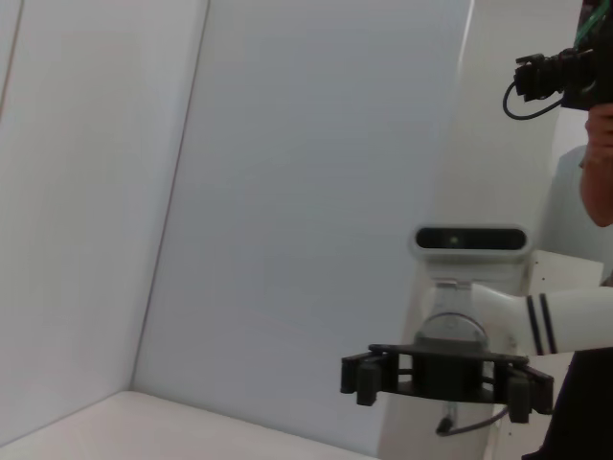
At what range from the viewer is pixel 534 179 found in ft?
5.599

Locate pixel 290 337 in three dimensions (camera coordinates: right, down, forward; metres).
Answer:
(-0.014, 0.154, 0.852)

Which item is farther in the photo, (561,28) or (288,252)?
(561,28)

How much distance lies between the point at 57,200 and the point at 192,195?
275 millimetres

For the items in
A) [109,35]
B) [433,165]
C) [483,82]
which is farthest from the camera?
[483,82]

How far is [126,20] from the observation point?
666 mm

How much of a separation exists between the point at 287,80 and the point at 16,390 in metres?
0.528

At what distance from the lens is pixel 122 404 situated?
816mm

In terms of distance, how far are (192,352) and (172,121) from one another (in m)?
0.341

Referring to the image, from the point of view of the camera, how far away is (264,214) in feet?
2.808

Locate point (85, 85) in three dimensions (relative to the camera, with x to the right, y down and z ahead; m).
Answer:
(-0.224, -0.154, 0.616)

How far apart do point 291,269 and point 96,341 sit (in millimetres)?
281

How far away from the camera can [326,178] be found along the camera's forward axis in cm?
84.1

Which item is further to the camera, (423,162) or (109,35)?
(423,162)

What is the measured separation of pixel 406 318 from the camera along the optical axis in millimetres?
830

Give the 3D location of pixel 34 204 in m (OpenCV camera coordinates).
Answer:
(-0.260, -0.028, 0.578)

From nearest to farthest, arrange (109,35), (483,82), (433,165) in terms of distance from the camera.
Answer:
1. (109,35)
2. (433,165)
3. (483,82)

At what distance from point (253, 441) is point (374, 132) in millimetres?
455

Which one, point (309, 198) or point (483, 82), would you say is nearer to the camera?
point (309, 198)

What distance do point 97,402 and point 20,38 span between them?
493 mm

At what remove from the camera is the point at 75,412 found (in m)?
0.749

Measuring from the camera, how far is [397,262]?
0.830 metres

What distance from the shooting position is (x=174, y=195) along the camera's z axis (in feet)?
2.870
